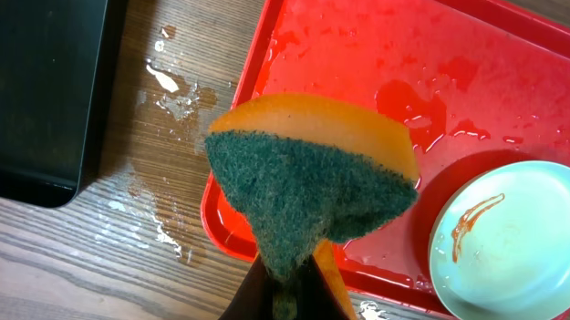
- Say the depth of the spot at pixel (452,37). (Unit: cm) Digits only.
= 27.1
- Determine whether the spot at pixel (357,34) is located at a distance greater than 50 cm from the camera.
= no
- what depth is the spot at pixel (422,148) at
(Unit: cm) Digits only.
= 28.9
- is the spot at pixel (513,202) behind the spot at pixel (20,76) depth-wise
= yes
